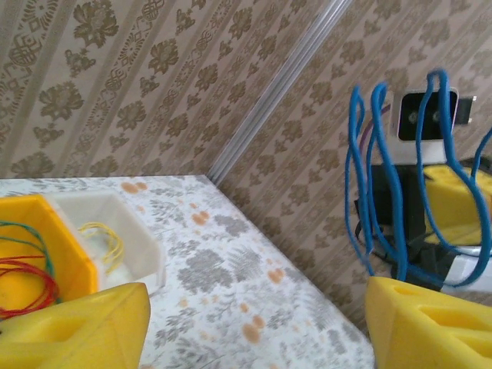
Prompt: Is the yellow bin near <75, 273> left or right of the gripper, and by how much?
Response: 0.22 meters to the left

Prompt: Ignoring left-right and up-down, how far ahead of the fingers along the approach axis is the yellow bin near <75, 273>?
Response: around 0.21 meters

